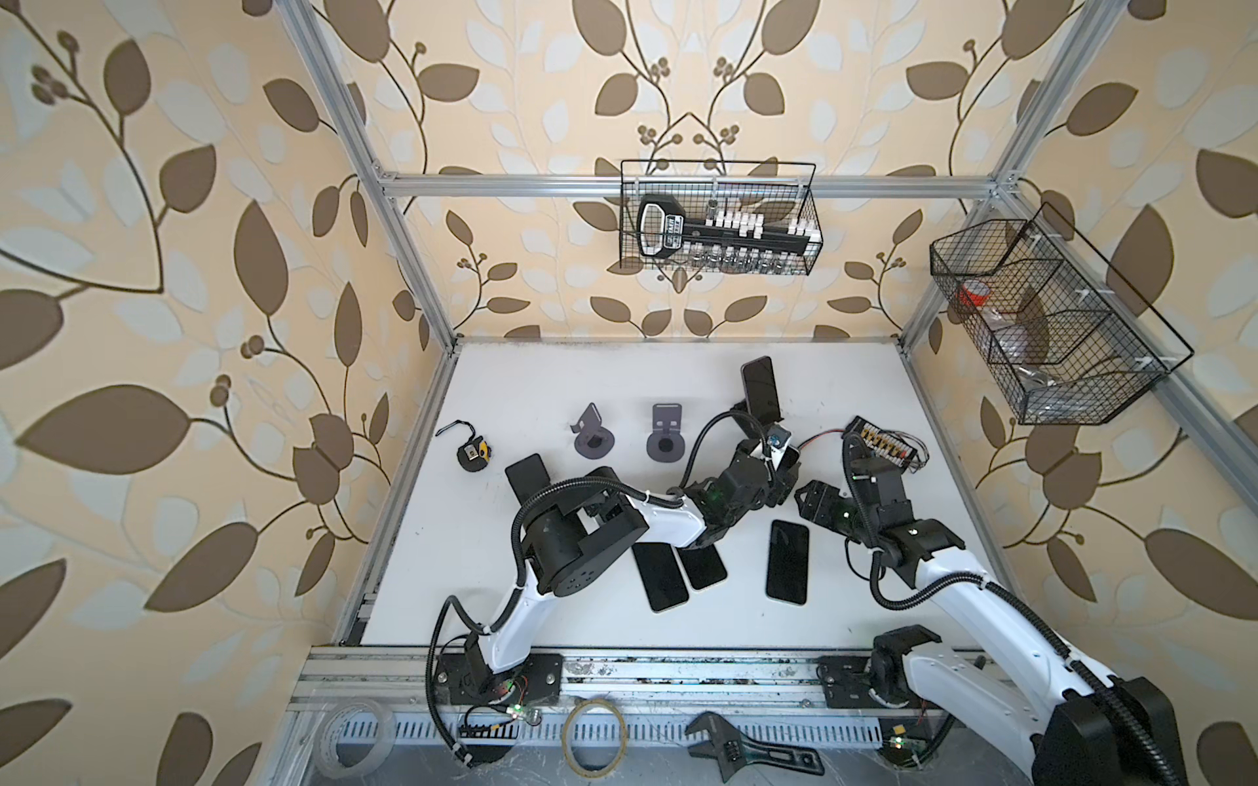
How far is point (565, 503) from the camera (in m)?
0.55
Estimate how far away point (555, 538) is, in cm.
52.8
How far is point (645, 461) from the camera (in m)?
1.01
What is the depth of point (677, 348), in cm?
122.9
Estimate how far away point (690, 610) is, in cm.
82.9
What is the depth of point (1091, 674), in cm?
42.4
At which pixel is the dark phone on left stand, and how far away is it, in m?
(656, 561), 0.867 m
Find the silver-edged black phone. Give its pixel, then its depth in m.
(704, 566), 0.855 m
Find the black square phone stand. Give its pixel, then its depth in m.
(528, 475), 0.881 m
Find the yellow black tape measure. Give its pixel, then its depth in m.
(479, 452), 0.988 m
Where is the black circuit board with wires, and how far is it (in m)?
(903, 447), 1.012 m
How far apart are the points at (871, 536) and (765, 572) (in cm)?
28.9
